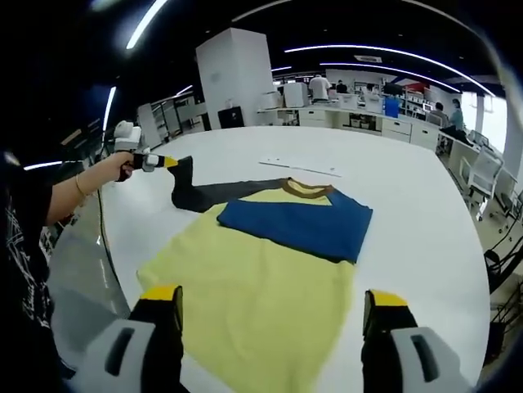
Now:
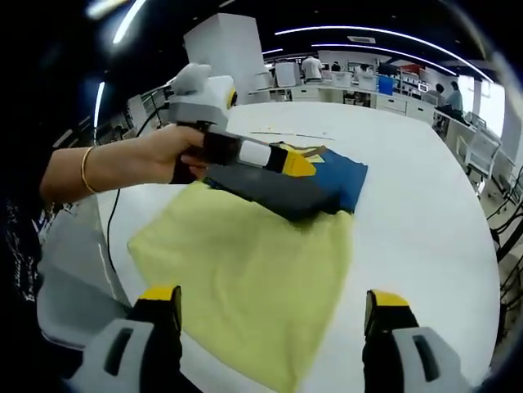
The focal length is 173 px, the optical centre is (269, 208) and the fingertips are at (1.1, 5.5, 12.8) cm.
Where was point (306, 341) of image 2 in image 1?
[308, 371]
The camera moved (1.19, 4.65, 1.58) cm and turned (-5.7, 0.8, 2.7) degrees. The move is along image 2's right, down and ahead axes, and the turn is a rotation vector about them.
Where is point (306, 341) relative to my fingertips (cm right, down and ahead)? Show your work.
Same point in image 1: (308, 371)
Lens distortion: too large to triangulate
Depth ≈ 12.8 cm
Right of the camera ≈ 3.6 cm
Down from the camera ≈ 12.8 cm
Offset = (right, down, depth) - fingertips = (3.6, 12.8, 12.8) - (1.1, 5.5, 12.8) = (2.5, 7.3, 0.0) cm
Is that point where the fingertips would close? no
